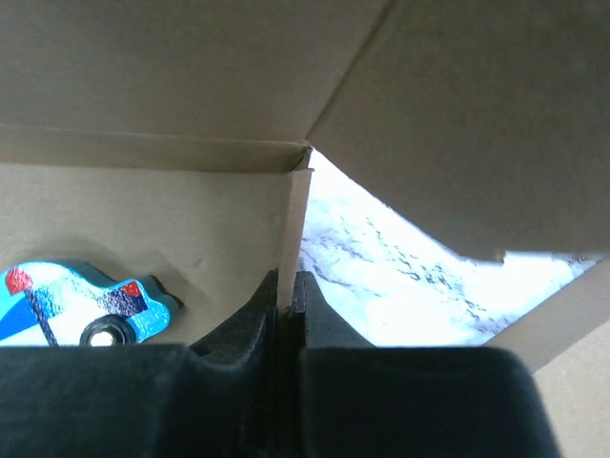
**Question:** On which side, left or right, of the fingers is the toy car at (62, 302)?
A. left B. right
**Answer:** A

